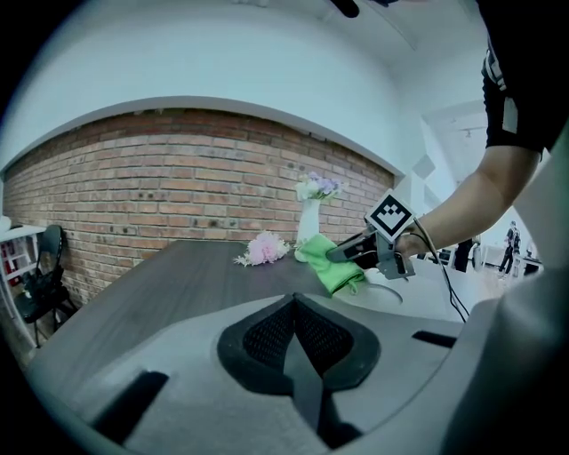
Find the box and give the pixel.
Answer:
(391,298)

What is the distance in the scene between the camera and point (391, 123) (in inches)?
34.12

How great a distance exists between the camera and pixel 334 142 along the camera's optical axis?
81.8 cm

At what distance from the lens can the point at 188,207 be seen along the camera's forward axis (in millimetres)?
563

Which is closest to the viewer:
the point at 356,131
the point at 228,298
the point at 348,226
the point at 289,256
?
the point at 228,298

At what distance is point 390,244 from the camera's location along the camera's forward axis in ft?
0.654

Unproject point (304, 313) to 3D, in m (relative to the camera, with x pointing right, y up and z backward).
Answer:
(0.011, -0.062, -0.087)

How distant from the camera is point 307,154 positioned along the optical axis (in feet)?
2.478

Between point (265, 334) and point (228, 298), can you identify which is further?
point (228, 298)

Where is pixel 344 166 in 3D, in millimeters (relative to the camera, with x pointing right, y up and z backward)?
(395, 438, -872)

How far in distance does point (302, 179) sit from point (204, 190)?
473 millimetres

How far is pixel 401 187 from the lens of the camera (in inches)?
42.04

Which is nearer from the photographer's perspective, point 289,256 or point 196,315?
point 196,315

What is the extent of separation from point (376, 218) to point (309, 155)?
0.706m

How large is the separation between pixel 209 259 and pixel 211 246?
0.153m

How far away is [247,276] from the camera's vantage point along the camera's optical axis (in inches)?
13.02

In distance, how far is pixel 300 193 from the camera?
51.4 centimetres

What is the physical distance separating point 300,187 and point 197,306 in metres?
0.494

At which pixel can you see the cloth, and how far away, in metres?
[331, 264], 0.302 metres
